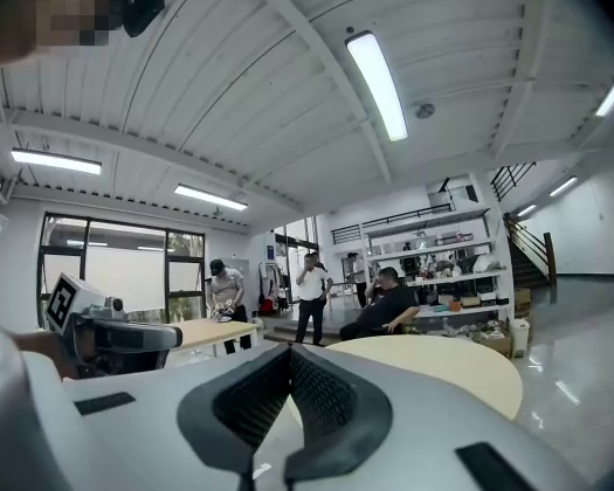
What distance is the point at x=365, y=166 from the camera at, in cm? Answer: About 265.6 cm
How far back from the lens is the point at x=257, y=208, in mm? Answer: About 3784 mm
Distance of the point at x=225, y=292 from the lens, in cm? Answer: About 212.4 cm
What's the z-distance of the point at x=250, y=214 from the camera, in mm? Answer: About 4046 mm
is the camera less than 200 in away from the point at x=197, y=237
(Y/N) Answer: Y
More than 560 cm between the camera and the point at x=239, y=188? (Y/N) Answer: N
